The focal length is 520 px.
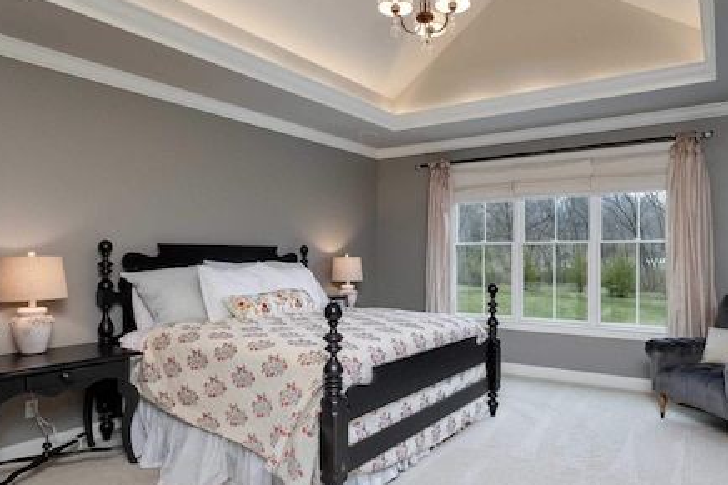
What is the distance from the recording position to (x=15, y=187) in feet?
11.9

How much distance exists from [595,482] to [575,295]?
8.56 feet

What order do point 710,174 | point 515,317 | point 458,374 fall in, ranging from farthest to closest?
point 515,317 > point 710,174 > point 458,374

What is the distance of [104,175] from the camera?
13.3ft

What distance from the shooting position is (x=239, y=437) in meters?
2.89

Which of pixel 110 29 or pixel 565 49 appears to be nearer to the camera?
pixel 110 29

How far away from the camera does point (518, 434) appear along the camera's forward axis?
3.69 metres

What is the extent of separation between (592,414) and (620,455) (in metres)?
0.87

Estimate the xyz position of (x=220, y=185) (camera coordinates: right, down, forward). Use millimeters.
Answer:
(-1249, -493, 4827)

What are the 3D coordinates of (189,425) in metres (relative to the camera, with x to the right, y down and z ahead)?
(-1.06, 1.13, 3.29)

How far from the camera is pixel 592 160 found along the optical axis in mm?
5003

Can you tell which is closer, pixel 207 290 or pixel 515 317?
pixel 207 290

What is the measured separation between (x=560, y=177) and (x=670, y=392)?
2.34m

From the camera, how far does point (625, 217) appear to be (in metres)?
4.92

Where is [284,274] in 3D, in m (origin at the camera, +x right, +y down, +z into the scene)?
(-0.67, 0.28, 4.59)

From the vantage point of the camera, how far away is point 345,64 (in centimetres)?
493

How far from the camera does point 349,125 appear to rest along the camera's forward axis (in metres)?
5.47

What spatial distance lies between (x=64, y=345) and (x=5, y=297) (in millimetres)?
603

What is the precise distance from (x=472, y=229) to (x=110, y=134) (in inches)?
144

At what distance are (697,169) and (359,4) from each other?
3.24 m

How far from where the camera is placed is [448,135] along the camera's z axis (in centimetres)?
576

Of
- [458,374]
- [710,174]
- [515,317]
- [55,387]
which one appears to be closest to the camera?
[55,387]
